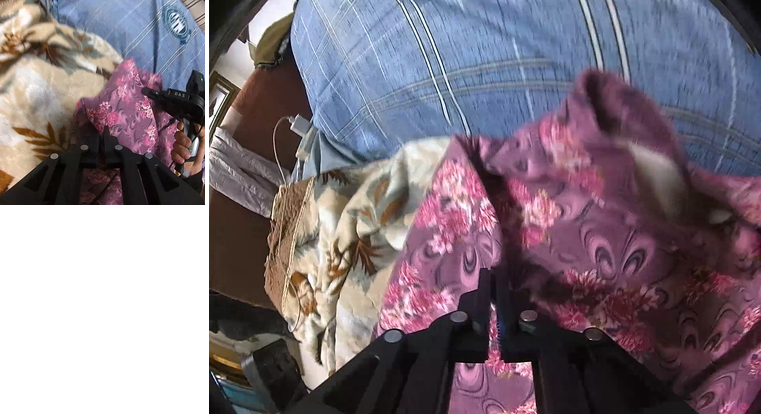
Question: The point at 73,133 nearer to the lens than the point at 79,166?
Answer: no

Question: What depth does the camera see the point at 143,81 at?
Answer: 11.8 inches

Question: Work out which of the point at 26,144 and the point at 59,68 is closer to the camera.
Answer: the point at 26,144

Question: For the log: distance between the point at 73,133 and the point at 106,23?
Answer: 13.2 inches

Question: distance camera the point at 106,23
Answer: 9.7 inches

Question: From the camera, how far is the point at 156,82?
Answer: 11.5 inches

